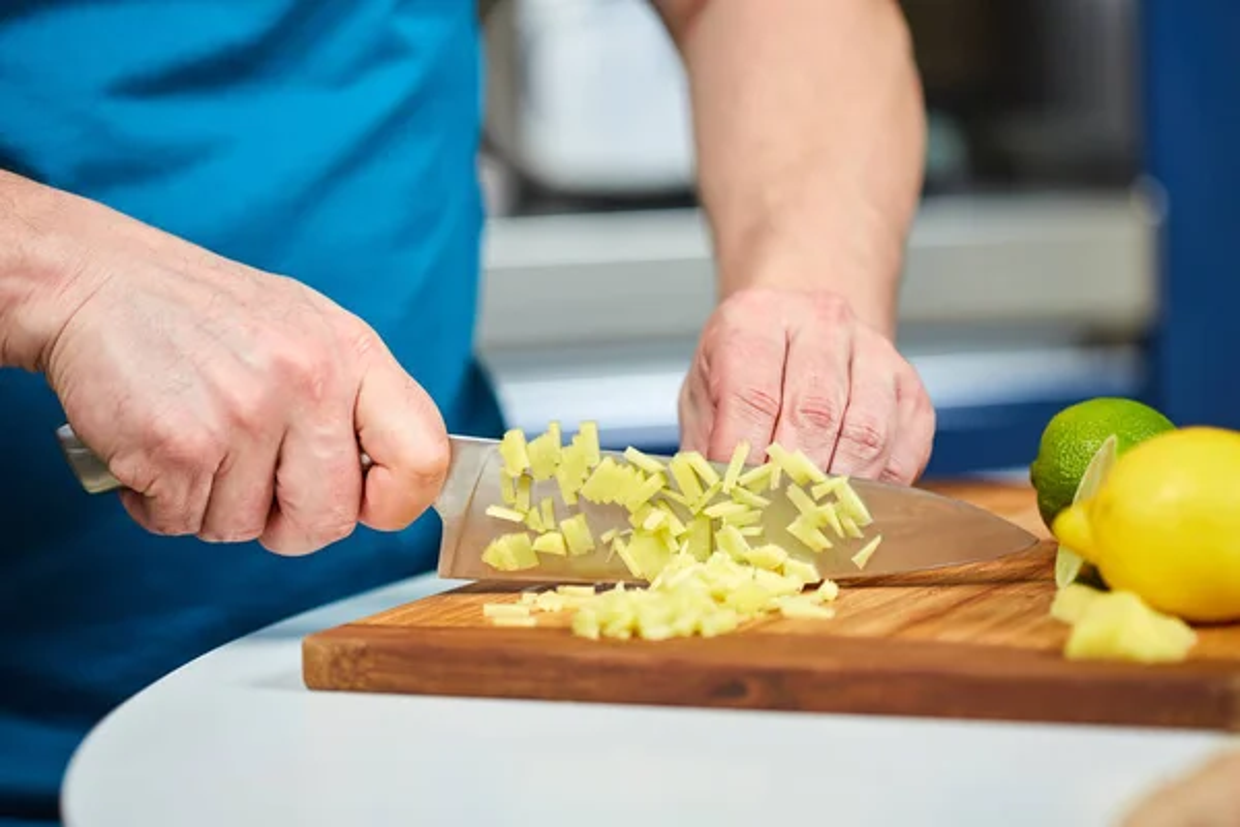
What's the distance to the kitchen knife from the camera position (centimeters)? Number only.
93.3

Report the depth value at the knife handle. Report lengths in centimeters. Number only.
87.3

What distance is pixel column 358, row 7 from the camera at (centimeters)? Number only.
108.2

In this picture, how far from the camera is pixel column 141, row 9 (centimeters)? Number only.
102.5

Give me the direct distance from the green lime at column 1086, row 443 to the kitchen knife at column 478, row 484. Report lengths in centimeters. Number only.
22.3

